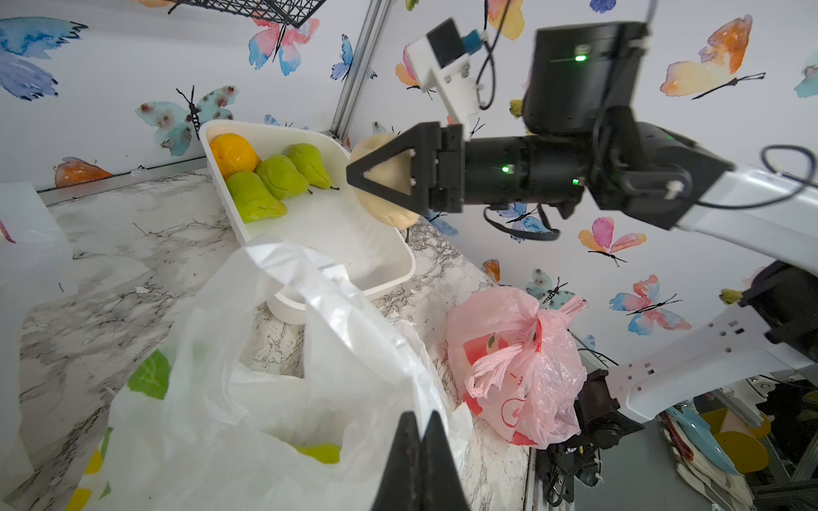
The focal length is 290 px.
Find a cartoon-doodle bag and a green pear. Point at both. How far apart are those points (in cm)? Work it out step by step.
Cartoon-doodle bag: at (518, 369), depth ≈ 39.8 cm
Green pear: at (282, 179), depth ≈ 47.6 cm
Difference in the image plane ≈ 45.0 cm
Depth difference = 47.6 − 39.8 = 7.8 cm
Total distance = √(difference in the image plane² + depth difference²) = √(45.0² + 7.8²) = 45.7 cm
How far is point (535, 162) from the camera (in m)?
0.213
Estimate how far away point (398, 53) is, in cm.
65.3
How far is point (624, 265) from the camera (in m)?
0.650
